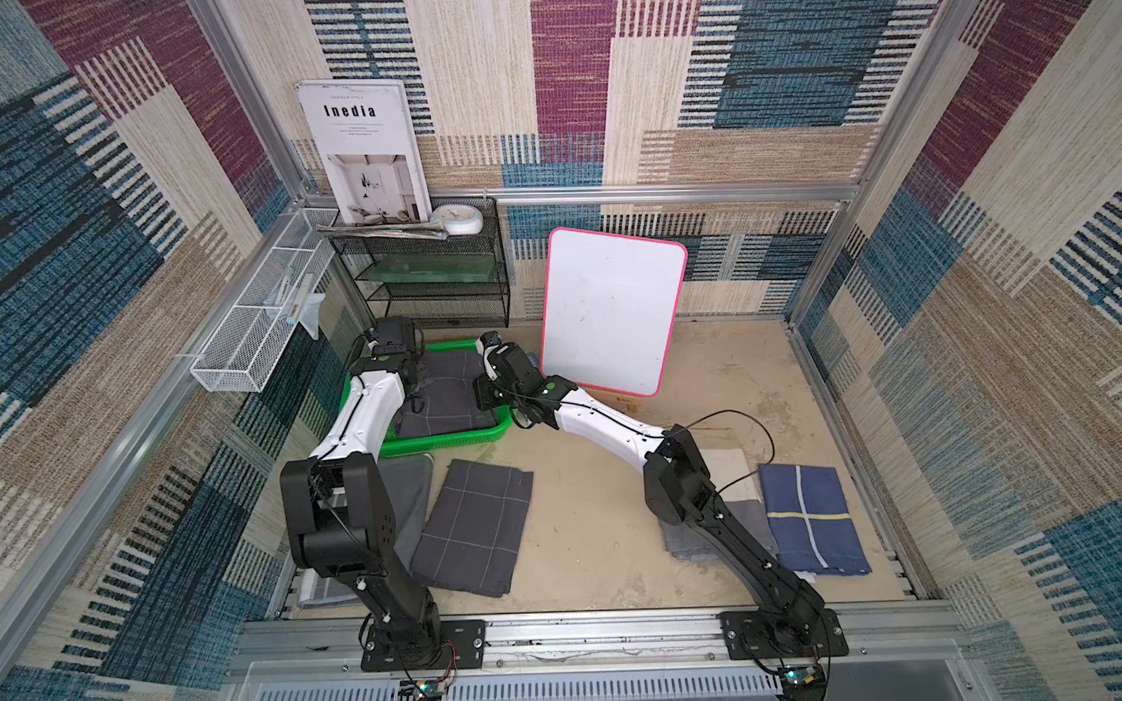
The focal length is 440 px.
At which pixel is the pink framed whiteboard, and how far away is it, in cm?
(630, 309), 95.4 cm
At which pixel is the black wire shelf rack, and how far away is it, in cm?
(458, 280), 95.3 cm
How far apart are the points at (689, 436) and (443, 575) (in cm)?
51.7
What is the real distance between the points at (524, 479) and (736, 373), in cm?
59.2
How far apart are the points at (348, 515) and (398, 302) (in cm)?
84.2
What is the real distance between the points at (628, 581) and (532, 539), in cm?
19.7
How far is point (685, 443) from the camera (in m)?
0.648
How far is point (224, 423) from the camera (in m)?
0.736
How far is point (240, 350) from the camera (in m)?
0.719
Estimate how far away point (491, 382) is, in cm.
86.2
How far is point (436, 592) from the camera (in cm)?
80.7
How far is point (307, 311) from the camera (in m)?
0.793
